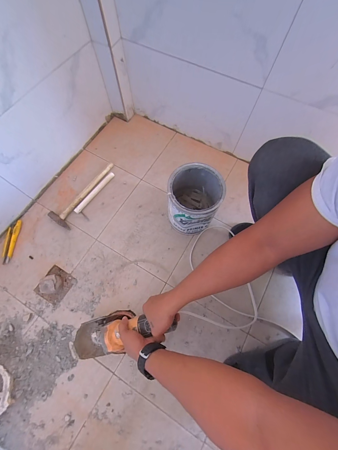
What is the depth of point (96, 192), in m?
0.747
